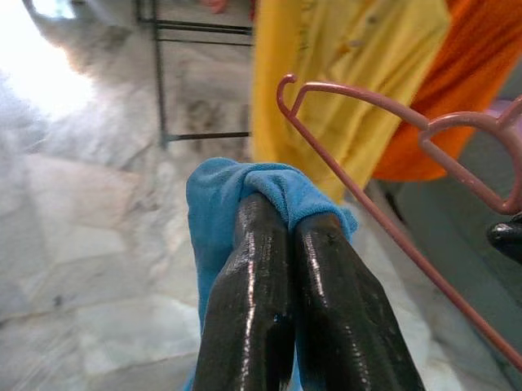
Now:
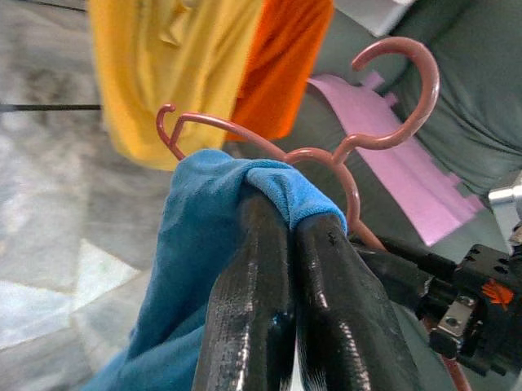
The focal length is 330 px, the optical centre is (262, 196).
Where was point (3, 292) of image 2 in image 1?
[164, 306]
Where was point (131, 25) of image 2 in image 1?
[291, 67]
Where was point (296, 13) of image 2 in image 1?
[478, 38]
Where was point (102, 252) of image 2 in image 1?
hidden
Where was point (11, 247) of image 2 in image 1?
[171, 265]
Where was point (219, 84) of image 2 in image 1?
[377, 122]
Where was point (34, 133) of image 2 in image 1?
[190, 159]
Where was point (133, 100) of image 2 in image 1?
[284, 137]
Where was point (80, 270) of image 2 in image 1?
hidden
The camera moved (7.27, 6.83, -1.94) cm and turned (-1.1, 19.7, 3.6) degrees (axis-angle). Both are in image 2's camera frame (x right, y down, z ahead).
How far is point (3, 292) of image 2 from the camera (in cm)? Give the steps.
Match in image 1: (164, 306)
Lens distortion: small
Without the rotation = (164, 306) rotated by (1.1, -19.7, -3.6) degrees = (31, 329)
Shift in y = 329 - 292 = 37 px
Pixels from centre = 329 - 196 = 133 px
Depth = (focal length × move down - pixels from centre × move ahead) / shift = (330 × 6.83 - 133 × (-1.94)) / 37 = (2253.9 - (-258.02)) / 37 = 2511.92 / 37 = 67.9 cm
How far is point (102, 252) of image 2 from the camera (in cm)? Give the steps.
Match in image 1: hidden, so can't triangulate
Estimated depth ≈ 81.1 cm
